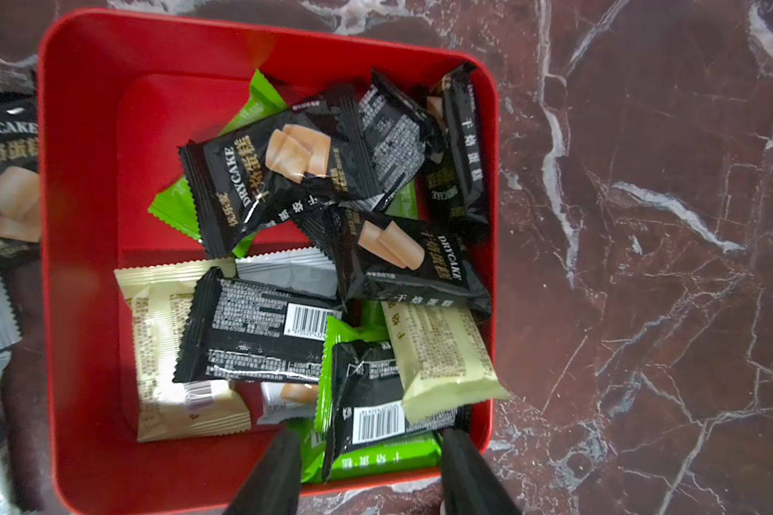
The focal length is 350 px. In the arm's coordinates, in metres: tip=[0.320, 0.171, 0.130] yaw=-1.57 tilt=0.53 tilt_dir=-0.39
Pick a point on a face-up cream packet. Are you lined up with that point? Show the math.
Face-up cream packet: pixel (438, 346)
Spot straight below the gripper: (342, 377)
Offset right in the picture: about 0.041 m
Offset up in the picture: about 0.012 m
Picture right, in the arm's axes = (cos(yaw), sin(yaw)) = (cos(-1.57), sin(-1.57)) = (0.001, -1.000)
Picture up, in the arm's axes = (-sin(yaw), cos(yaw)) = (1.000, 0.001)
Move = offset right * picture right + offset up * picture up = 0.041 * (0.001, -1.000) + 0.012 * (1.000, 0.001) = (0.012, -0.041) m
New position = tip + move = (0.320, 0.171) + (0.012, -0.041) = (0.332, 0.130) m
Length of the move = sqrt(0.012^2 + (-0.041)^2) = 0.043 m
Lined up (within 0.02 m)? 0.043 >= 0.02, so no
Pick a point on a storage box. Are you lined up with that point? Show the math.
Storage box: pixel (145, 81)
Spot straight below the gripper: (342, 377)
Offset right in the picture: about -0.098 m
Offset up in the picture: about 0.134 m
Picture right, in the arm's axes = (cos(yaw), sin(yaw)) = (cos(-1.57), sin(-1.57)) = (0.001, -1.000)
Picture up, in the arm's axes = (-sin(yaw), cos(yaw)) = (1.000, 0.001)
Move = offset right * picture right + offset up * picture up = -0.098 * (0.001, -1.000) + 0.134 * (1.000, 0.001) = (0.134, 0.098) m
New position = tip + move = (0.320, 0.171) + (0.134, 0.098) = (0.454, 0.269) m
Length of the move = sqrt(0.134^2 + 0.098^2) = 0.166 m
Lined up (within 0.02 m)? 0.166 >= 0.02, so no
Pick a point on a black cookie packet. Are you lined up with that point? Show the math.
Black cookie packet: pixel (452, 169)
Spot straight below the gripper: (342, 377)
Offset right in the picture: about 0.055 m
Offset up in the picture: about 0.090 m
Picture right, in the arm's axes = (cos(yaw), sin(yaw)) = (cos(-1.57), sin(-1.57)) = (0.001, -1.000)
Picture up, in the arm's axes = (-sin(yaw), cos(yaw)) = (1.000, 0.001)
Move = offset right * picture right + offset up * picture up = 0.055 * (0.001, -1.000) + 0.090 * (1.000, 0.001) = (0.090, -0.055) m
New position = tip + move = (0.320, 0.171) + (0.090, -0.055) = (0.410, 0.116) m
Length of the move = sqrt(0.090^2 + (-0.055)^2) = 0.105 m
Lined up (within 0.02 m)? 0.105 >= 0.02, so no
